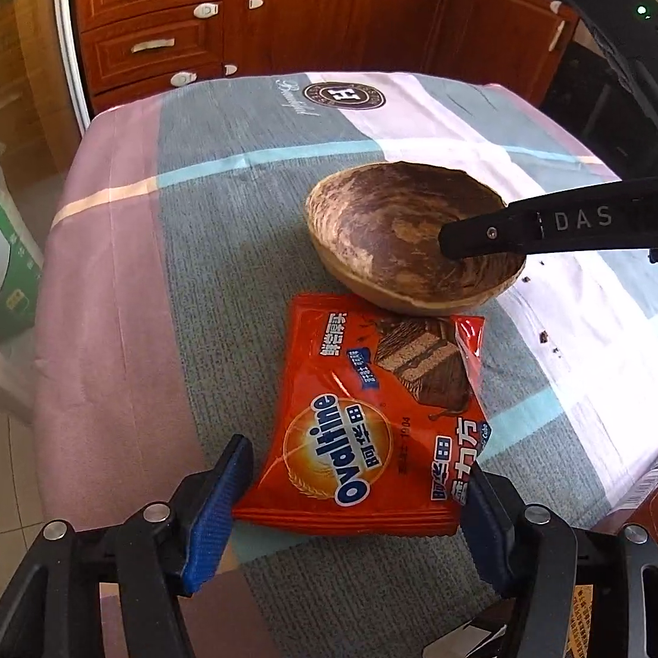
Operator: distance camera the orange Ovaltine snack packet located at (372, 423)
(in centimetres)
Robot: approximately 10.3cm
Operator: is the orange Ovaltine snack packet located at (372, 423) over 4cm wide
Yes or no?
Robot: yes
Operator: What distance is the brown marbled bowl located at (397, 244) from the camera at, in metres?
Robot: approximately 0.178m
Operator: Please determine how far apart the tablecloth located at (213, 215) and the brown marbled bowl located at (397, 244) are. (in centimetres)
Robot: approximately 10.2cm
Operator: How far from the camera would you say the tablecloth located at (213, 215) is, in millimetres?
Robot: approximately 185mm
